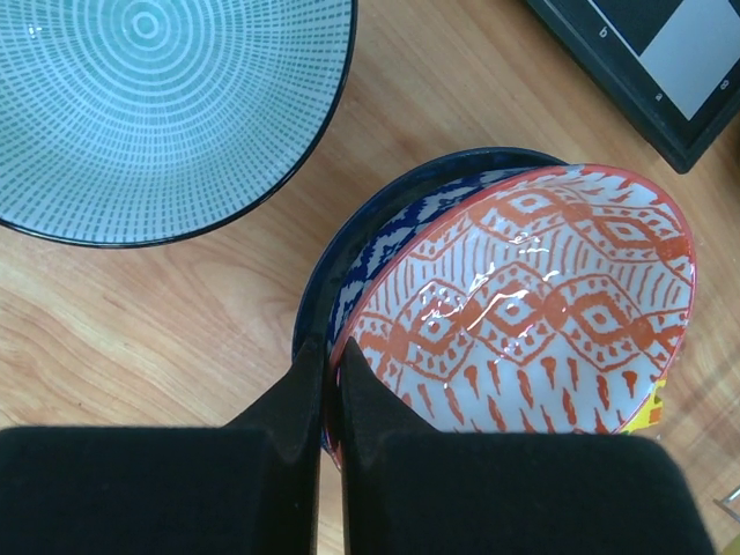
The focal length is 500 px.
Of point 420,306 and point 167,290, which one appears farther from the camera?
point 167,290

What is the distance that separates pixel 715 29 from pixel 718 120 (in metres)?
0.034

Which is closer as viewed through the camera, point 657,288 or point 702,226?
point 657,288

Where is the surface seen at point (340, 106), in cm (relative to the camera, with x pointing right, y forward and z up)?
(-1.1, 17.8, 6.1)

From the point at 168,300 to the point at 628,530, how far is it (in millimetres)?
177

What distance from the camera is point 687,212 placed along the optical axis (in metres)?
0.242

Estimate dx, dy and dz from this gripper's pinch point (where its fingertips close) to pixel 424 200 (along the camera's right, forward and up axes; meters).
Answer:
(0.026, -0.017, 0.040)

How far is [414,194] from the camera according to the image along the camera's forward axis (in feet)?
0.502

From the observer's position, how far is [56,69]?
0.135 m

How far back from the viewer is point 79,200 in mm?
121

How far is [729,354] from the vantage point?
0.285m

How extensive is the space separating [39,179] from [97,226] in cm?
2.1

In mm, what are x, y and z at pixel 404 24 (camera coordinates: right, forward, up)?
(11, 176, 88)

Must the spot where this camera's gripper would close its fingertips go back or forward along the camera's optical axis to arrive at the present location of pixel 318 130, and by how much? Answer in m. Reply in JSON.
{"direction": "back", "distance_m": 0.027}

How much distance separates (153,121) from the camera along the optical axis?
0.146 m

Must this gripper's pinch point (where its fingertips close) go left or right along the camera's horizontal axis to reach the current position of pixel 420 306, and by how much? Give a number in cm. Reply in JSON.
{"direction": "right", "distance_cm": 2.7}

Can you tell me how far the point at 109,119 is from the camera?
14.2 cm

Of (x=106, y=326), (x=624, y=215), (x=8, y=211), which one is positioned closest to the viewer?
(x=8, y=211)

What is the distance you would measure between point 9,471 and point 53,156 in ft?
0.412

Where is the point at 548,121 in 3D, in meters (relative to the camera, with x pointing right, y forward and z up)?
(0.071, 0.205, 0.062)

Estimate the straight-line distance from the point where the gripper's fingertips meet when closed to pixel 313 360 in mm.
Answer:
30

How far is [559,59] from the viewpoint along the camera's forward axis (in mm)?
198

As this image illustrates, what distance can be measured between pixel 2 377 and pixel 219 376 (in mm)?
79

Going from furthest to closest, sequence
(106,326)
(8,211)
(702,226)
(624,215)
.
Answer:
(702,226) > (106,326) > (624,215) > (8,211)

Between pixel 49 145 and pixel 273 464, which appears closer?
pixel 273 464

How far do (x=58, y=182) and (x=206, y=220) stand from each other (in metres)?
0.041

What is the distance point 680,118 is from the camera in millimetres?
198
